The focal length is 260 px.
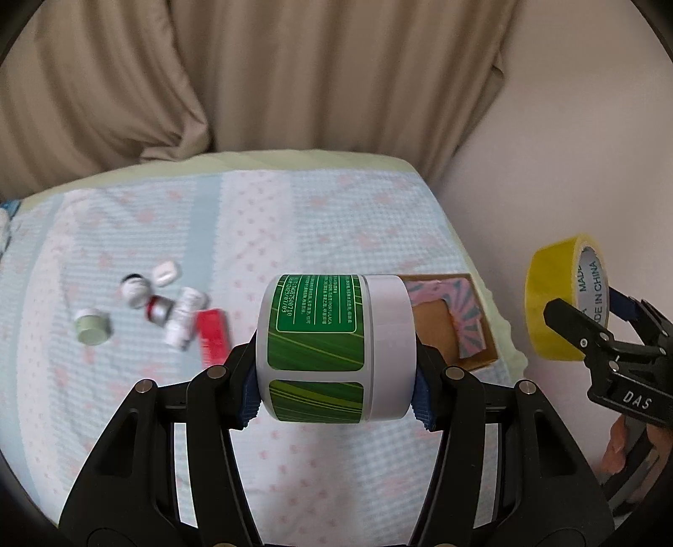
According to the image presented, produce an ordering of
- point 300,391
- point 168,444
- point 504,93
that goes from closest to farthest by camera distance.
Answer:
point 168,444
point 300,391
point 504,93

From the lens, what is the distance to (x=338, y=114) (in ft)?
2.344

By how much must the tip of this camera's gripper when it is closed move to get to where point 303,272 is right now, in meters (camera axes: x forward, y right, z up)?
(0.360, -0.061, 0.014)

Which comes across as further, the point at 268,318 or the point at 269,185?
the point at 269,185

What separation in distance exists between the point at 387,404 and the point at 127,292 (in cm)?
47.5

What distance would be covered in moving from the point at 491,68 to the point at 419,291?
70.1 centimetres

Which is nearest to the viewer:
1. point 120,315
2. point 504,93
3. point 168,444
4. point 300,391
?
point 168,444

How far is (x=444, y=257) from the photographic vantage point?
0.568 meters

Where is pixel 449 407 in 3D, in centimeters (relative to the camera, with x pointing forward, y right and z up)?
(6.6, 3.6, -4.5)

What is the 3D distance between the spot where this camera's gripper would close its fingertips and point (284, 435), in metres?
0.311

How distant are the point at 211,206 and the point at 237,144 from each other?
0.928ft

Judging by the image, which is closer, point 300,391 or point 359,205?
point 300,391

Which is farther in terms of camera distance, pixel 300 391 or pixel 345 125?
pixel 345 125

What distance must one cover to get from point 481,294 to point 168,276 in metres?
0.674

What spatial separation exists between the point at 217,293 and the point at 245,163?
1.268ft

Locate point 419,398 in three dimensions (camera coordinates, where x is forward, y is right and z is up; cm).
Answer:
(8.0, 3.0, -4.9)

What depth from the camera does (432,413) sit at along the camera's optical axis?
6.5cm

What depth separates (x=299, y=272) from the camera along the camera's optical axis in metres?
0.489

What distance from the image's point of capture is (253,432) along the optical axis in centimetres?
31.6

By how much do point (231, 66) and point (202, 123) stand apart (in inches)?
6.96

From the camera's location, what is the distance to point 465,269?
0.558m

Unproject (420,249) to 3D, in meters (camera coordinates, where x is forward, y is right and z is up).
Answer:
(0.571, 0.194, 0.028)

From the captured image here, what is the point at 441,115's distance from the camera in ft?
2.328

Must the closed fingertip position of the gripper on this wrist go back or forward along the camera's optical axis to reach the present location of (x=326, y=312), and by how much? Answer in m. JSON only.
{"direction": "back", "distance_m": 0.037}

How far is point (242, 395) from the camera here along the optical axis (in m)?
0.072

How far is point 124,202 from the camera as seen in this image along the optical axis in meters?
0.492

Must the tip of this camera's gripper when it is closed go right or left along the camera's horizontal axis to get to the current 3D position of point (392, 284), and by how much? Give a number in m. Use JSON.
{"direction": "right", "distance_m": 0.023}
